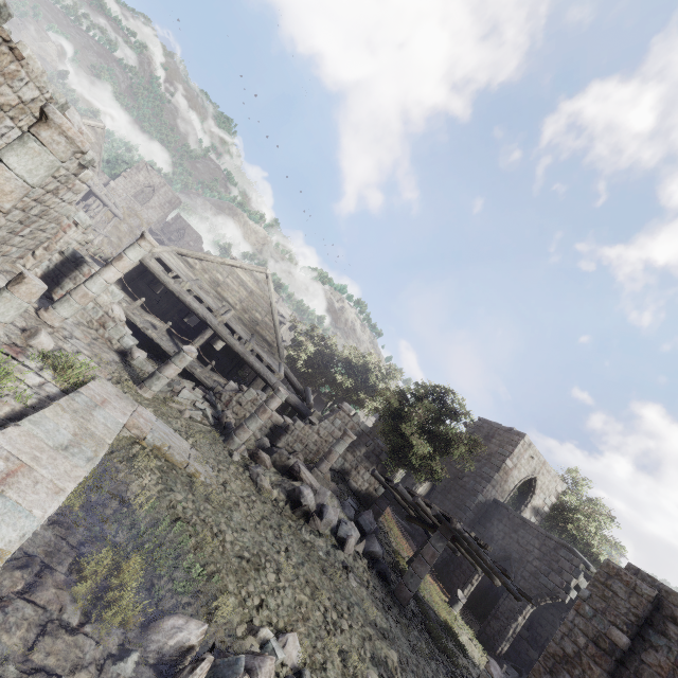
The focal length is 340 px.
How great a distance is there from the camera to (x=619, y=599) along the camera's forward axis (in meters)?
9.58

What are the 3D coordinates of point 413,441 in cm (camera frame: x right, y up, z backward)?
(347, -474, -1573)

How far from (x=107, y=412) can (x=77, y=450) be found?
231cm

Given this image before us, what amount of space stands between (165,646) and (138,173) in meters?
49.5

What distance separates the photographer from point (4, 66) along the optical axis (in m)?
6.06

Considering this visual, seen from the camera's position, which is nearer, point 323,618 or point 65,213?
point 323,618

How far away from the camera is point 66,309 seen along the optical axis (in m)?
10.4

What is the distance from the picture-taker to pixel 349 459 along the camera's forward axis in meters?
17.1

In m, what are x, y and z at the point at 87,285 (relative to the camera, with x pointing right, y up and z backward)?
(-7.79, 1.66, -10.49)

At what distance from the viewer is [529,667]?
682 inches

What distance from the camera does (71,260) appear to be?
12.5 metres

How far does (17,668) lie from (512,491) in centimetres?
2501

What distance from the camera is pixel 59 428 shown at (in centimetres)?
569

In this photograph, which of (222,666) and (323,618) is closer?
(222,666)

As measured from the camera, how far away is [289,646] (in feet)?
20.8

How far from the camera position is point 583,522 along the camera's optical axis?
2517cm

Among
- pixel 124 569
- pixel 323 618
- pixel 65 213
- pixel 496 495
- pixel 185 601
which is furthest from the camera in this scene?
pixel 496 495

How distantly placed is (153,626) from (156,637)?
0.56ft

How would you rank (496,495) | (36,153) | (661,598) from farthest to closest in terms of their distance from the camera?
(496,495) > (661,598) > (36,153)

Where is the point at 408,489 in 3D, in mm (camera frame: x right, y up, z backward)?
(2789, -6067, -13625)

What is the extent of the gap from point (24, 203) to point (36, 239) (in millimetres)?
2591

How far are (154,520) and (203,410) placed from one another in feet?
20.9

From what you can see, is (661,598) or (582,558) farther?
(582,558)
